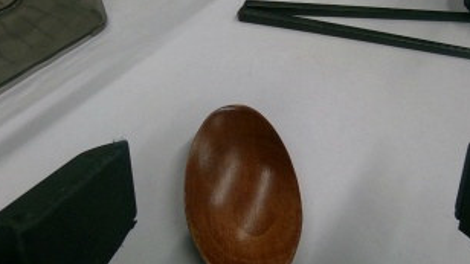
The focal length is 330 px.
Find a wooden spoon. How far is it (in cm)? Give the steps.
Location: (243, 193)
Edges: (185, 209), (301, 209)
Apparent size = 301 - 185 = 116 px
Real size ≈ 4.2 cm
Distance = focal length * real size / apparent size = 330 * 4.2 / 116 = 11.9 cm
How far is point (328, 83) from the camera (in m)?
0.171
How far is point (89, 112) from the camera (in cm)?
14.7
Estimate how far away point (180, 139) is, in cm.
14.4
